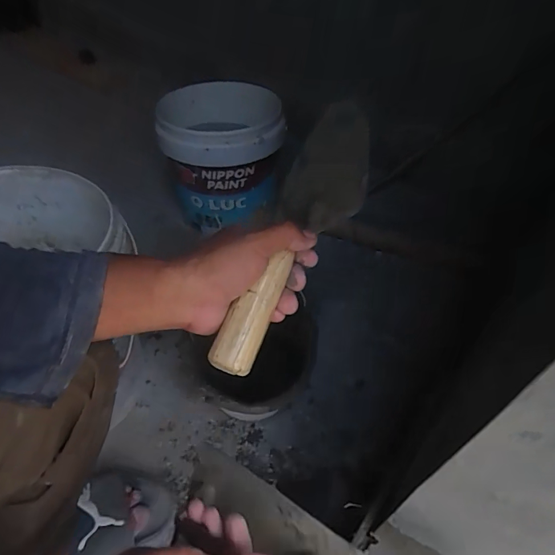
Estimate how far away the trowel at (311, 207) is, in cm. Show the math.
Opposite edges: (364, 113), (231, 375)
Physical span ≈ 24.0 cm
Span in pixels = √((364 - 231)² + (375 - 113)²) = 294 px
Focal length ≈ 400 px
Depth = focal length × physical span / span in pixels = 400 × 24.0 / 294 = 32.7 cm
